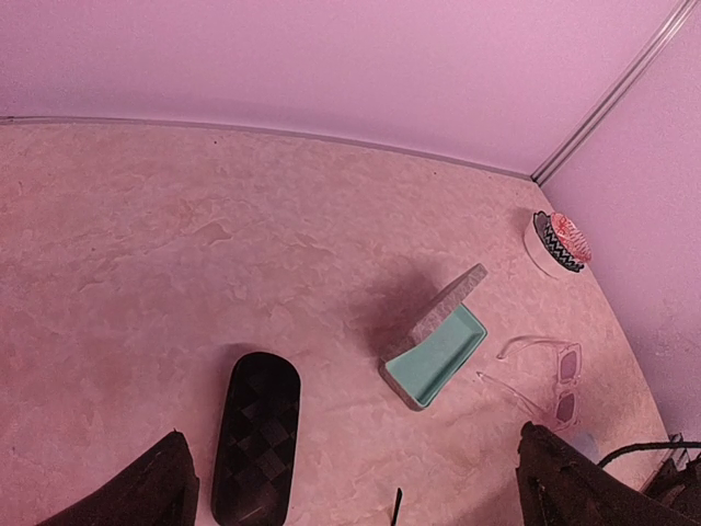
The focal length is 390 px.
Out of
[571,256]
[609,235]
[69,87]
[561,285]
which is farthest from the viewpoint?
[609,235]

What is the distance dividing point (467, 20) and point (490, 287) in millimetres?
419

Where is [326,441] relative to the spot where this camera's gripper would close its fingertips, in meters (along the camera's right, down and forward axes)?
(-0.024, 0.113, 0.238)

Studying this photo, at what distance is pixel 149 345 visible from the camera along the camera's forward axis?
0.31 meters

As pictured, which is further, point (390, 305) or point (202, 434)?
point (390, 305)

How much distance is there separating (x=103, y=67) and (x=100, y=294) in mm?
309

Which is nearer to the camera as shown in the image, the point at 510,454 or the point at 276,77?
the point at 510,454

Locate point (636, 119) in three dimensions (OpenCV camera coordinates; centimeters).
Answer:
(65.9, -33.2, 68.1)

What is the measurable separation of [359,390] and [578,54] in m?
0.74

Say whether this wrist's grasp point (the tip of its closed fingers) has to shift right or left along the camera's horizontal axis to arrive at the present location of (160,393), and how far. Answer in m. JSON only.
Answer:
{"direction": "left", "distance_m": 0.166}

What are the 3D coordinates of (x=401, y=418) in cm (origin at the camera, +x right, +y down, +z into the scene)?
(5.1, 15.9, 37.6)

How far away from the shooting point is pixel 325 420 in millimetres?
344

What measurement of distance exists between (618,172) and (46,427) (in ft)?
3.53

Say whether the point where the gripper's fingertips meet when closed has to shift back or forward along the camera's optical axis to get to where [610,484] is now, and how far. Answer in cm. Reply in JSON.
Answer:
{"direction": "back", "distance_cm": 3.7}

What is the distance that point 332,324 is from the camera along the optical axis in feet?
1.34

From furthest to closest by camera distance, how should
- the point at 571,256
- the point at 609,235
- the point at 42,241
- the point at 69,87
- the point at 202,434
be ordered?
the point at 609,235 > the point at 571,256 > the point at 69,87 > the point at 42,241 > the point at 202,434

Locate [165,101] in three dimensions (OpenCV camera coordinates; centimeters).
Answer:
(-26.5, -23.1, 47.5)

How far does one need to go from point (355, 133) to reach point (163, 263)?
413mm

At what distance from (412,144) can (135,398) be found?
0.62 metres

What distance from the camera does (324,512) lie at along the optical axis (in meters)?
0.29

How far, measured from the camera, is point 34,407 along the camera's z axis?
23.2cm

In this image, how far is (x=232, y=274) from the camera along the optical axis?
0.39 meters

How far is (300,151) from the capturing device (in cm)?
55.8

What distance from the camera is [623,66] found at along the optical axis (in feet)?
2.13

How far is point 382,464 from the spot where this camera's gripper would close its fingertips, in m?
0.28

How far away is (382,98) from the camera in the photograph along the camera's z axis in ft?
1.97
